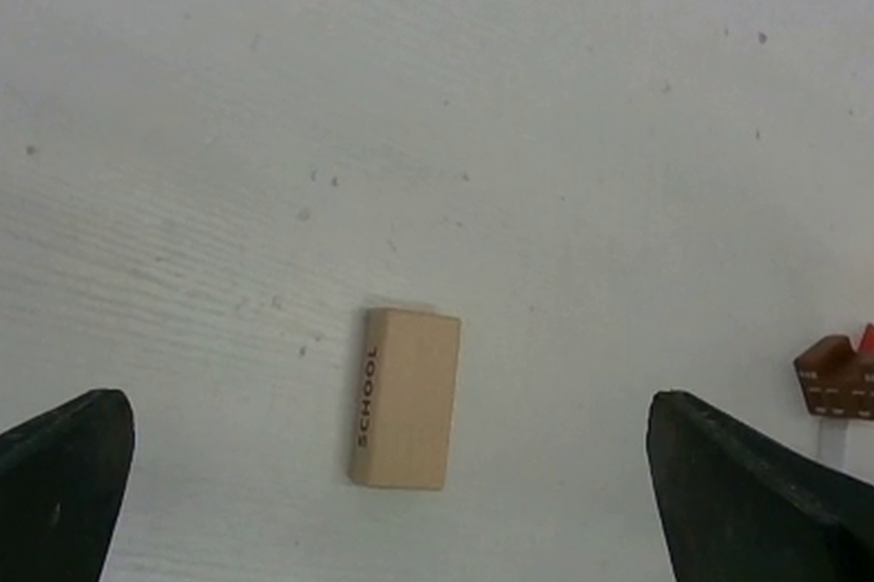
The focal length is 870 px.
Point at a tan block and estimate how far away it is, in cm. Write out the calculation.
Position in the image: (406, 399)
Edge pixels: (395, 488), (414, 310)
Size in pixels = sqrt((414 - 395)**2 + (488 - 310)**2) = 179 px
True size ~ 5.9 cm
Distance from the camera = focal length * true size / size in pixels = 870 * 5.9 / 179 = 28.7 cm
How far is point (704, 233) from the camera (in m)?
0.379
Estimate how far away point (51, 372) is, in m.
0.247
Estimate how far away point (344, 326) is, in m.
0.292
